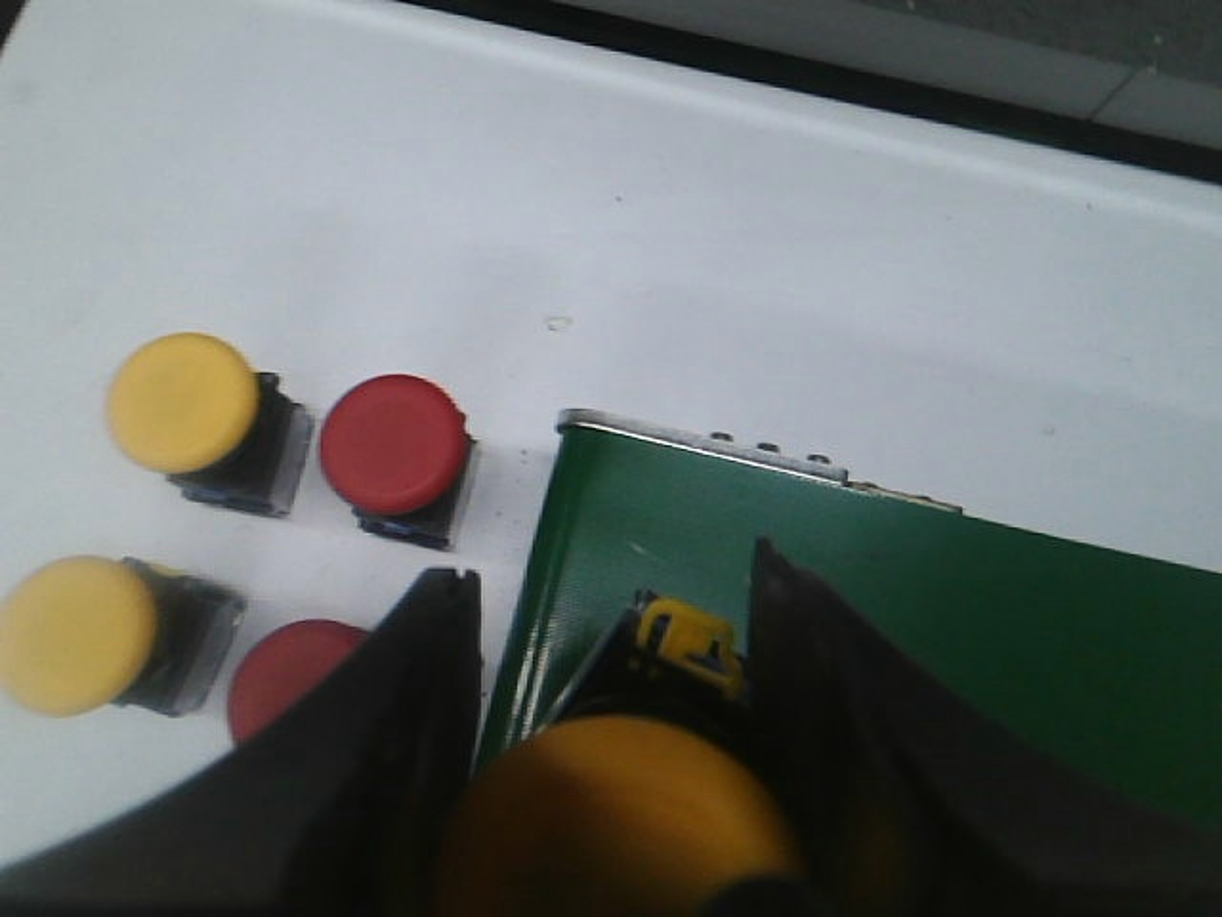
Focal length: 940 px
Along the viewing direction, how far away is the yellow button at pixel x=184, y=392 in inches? About 9.9 inches
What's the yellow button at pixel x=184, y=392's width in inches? About 1.5 inches
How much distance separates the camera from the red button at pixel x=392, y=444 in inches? About 9.8 inches
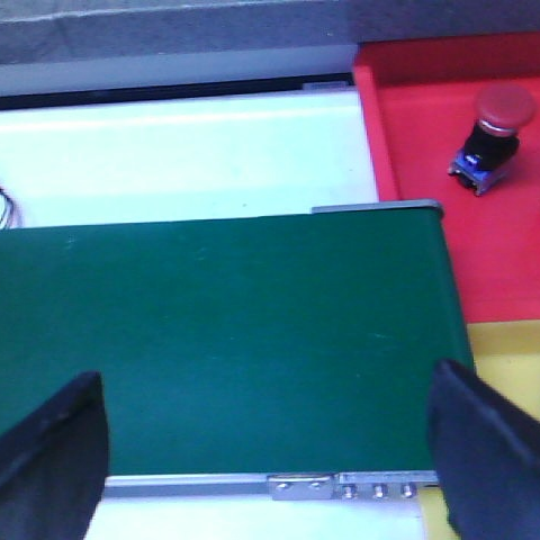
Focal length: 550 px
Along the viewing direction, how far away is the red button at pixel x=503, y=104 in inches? About 13.9 inches
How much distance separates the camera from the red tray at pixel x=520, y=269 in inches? About 14.8 inches
